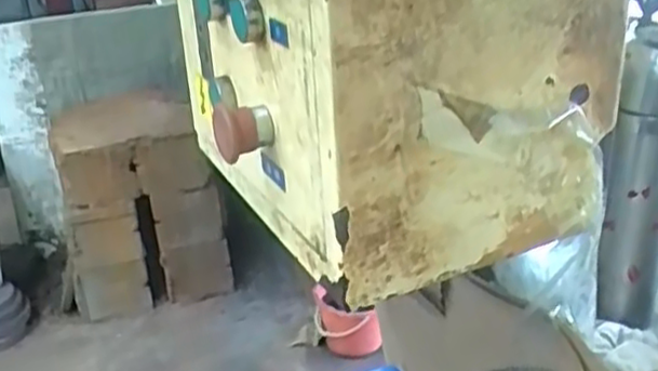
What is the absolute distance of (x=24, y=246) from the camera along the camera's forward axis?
7.951 feet

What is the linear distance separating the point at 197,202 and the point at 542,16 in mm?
1923

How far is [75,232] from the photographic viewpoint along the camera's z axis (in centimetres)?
212.3

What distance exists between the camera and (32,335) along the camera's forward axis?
7.114 ft

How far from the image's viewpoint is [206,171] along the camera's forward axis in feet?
7.359

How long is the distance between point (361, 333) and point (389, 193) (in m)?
1.668

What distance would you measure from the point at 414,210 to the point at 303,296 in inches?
75.41

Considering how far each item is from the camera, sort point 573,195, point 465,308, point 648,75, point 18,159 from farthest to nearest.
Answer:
1. point 18,159
2. point 465,308
3. point 648,75
4. point 573,195

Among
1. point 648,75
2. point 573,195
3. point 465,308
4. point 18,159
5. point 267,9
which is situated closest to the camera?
point 267,9

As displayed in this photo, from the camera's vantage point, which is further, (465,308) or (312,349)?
(312,349)

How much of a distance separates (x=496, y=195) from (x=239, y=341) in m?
1.790

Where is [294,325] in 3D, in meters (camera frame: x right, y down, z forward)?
(-0.105, 0.425, 2.263)

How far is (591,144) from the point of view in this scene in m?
0.479

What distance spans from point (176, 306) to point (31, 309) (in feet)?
1.371

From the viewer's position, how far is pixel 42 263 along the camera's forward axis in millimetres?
2349

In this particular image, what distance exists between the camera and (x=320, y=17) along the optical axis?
1.231 ft

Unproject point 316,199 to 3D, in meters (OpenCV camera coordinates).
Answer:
(-0.008, 0.008, 0.440)

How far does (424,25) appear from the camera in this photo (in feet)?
1.278

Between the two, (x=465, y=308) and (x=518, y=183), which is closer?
(x=518, y=183)

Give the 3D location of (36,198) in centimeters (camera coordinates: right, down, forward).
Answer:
(-94.4, 4.2, 237.6)

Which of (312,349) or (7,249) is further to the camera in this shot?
(7,249)

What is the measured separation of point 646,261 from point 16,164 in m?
2.127

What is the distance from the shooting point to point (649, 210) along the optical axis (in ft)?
1.911
